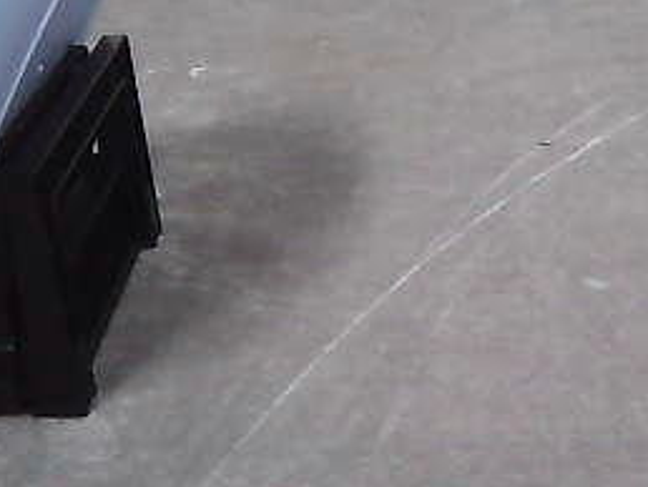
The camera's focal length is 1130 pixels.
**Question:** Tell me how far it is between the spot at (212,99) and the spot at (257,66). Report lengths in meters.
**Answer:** 0.05

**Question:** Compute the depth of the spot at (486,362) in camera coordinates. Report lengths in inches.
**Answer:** 14

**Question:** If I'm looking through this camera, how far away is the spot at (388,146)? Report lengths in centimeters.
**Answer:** 52

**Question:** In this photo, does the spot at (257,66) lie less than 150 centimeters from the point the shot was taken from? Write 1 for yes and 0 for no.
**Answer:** 1

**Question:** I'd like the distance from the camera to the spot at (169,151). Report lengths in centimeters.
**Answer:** 52

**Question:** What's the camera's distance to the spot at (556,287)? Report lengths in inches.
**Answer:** 16

